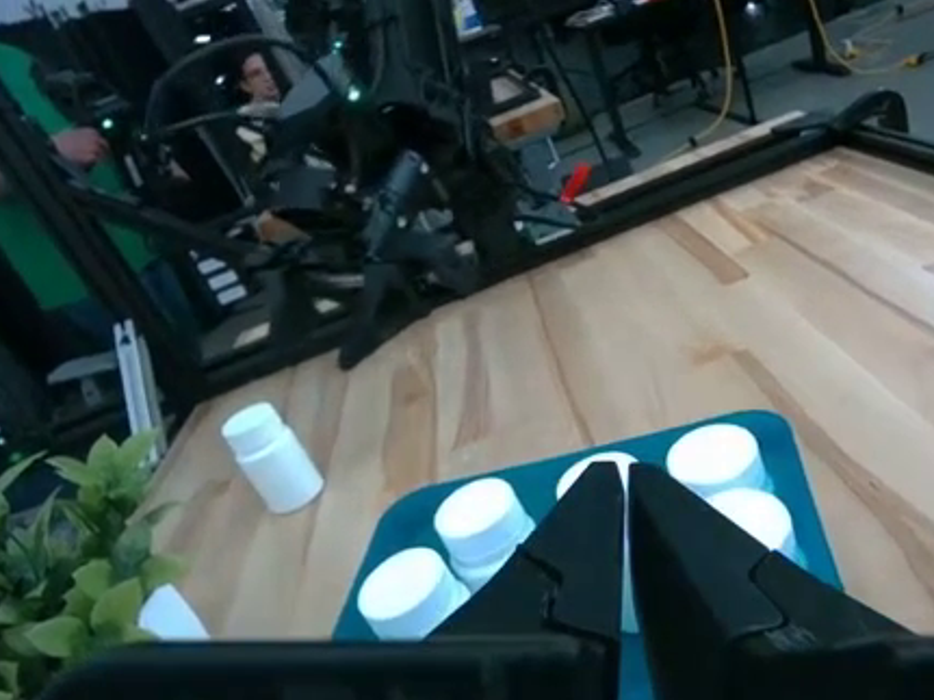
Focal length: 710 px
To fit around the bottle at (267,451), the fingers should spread 4.0 centimetres.
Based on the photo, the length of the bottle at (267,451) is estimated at 7.5 centimetres.
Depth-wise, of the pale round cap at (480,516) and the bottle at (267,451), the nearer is the pale round cap.
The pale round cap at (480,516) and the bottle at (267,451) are 24.1 centimetres apart.
